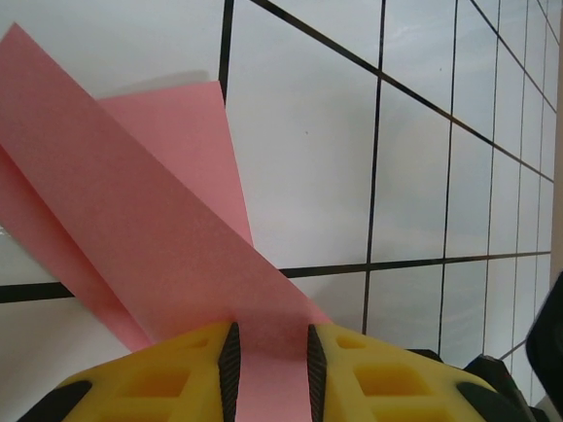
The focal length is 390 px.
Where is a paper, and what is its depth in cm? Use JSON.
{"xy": [178, 266], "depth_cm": 9.4}
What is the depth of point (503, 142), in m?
0.362
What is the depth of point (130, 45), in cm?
10.6
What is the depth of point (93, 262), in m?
0.093
